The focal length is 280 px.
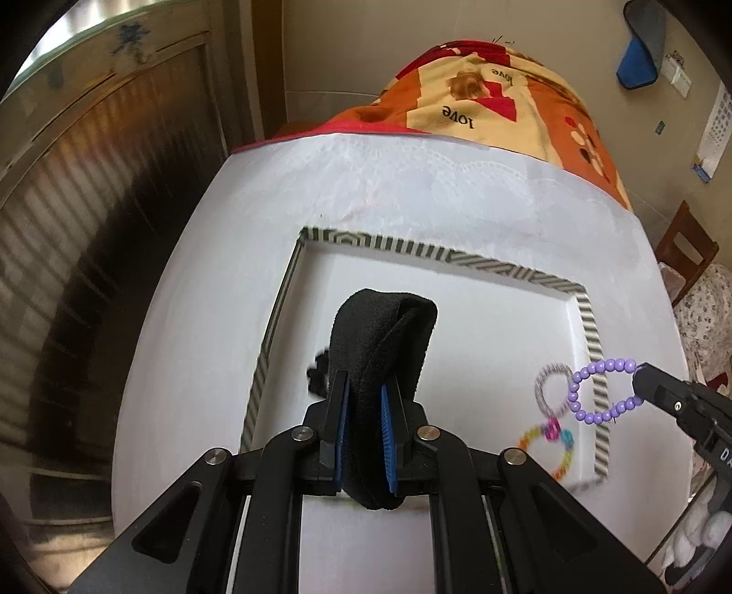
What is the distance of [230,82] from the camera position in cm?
37.6

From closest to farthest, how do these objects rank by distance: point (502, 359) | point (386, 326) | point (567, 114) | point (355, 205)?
point (386, 326)
point (502, 359)
point (355, 205)
point (567, 114)

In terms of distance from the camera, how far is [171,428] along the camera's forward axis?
187 millimetres

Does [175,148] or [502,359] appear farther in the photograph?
[175,148]

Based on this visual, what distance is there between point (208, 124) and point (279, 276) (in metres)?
0.38

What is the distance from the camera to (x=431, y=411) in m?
0.22

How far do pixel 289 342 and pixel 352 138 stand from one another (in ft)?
0.86

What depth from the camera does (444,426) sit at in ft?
0.71

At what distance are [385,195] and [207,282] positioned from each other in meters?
0.22

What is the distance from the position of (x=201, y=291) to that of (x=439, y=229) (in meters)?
0.27

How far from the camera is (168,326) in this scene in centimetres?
22.8

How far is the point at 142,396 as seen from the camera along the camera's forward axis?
0.635 feet

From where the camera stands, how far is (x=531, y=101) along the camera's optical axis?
369mm

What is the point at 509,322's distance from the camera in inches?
10.53

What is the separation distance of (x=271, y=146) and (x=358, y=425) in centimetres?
36.8

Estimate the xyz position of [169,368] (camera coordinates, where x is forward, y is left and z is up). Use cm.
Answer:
(21.1, 18.2, -5.8)

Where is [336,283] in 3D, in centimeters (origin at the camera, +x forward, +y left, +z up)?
(26.9, 2.8, 2.3)

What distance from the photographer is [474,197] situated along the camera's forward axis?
0.31 meters

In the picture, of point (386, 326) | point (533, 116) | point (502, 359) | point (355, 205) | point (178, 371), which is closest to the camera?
point (386, 326)

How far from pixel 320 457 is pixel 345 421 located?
0.066 feet

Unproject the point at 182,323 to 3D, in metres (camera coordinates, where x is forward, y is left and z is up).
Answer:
(0.232, 0.178, -0.016)

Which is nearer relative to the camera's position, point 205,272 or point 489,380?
point 489,380

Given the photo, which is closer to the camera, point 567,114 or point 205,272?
point 205,272
